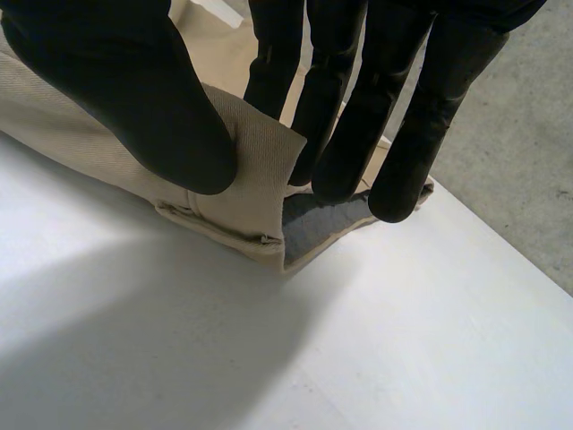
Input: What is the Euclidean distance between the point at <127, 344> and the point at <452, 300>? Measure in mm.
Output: 253 millimeters
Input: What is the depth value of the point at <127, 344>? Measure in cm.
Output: 12.7 centimeters
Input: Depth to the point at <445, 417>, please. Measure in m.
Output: 0.184 meters
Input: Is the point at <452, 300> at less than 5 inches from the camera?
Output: nope
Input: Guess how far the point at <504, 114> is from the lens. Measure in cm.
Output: 54.7 centimeters
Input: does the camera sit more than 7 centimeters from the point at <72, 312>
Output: yep
